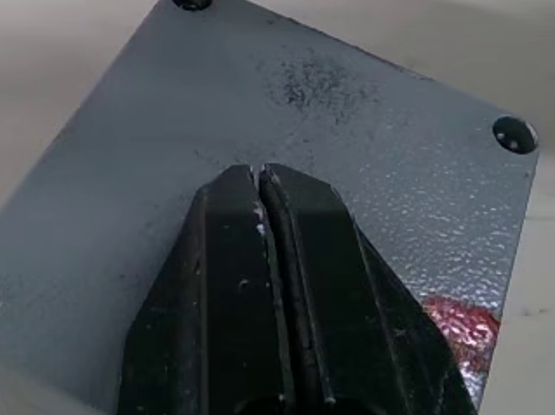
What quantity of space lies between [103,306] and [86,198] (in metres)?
0.017

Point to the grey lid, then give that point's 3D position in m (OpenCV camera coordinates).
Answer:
(331, 110), at (0.009, -0.017, 0.117)

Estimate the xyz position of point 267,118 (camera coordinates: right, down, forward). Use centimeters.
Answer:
(-0.2, -1.5, 11.4)

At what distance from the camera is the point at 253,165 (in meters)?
0.109

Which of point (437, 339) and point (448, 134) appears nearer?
point (437, 339)

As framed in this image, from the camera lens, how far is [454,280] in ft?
0.349

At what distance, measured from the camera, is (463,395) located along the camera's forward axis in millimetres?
66

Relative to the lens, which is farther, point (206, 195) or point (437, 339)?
point (206, 195)

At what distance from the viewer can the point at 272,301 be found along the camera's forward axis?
0.070m

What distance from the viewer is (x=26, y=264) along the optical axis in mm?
94

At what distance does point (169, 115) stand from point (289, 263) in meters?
0.044

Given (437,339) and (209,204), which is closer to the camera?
(437,339)

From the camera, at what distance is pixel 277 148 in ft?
0.366

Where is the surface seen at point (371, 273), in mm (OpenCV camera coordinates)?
(10, 7, 75)

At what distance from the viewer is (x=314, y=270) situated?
7.3 cm

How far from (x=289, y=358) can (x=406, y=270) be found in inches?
1.72

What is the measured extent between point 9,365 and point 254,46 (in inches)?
2.63

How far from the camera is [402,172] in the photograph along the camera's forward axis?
0.114 m
